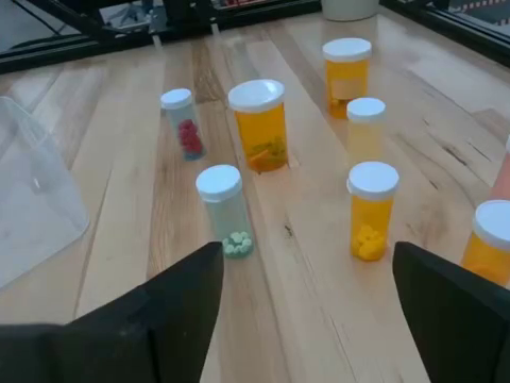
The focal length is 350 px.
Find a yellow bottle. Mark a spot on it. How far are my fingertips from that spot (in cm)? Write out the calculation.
Where the fingertips would meet: at (303, 252), depth ~ 10.9 cm
Yellow bottle: at (372, 176), depth ~ 18.9 cm
Ahead = object depth - fingertip depth = 18.9 - 10.9 = 8.0 cm
Right of the fingertips ~ 4.6 cm
Down from the fingertips ~ -2.8 cm
Straight-line distance = sqrt(ahead**2 + right**2 + down**2) = sqrt(8.0**2 + 4.6**2 + (-2.8)**2) = 9.6 cm
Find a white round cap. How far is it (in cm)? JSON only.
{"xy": [507, 223], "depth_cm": 15.4}
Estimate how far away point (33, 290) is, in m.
0.24
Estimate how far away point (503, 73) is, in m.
0.39
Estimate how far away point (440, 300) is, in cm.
7.8
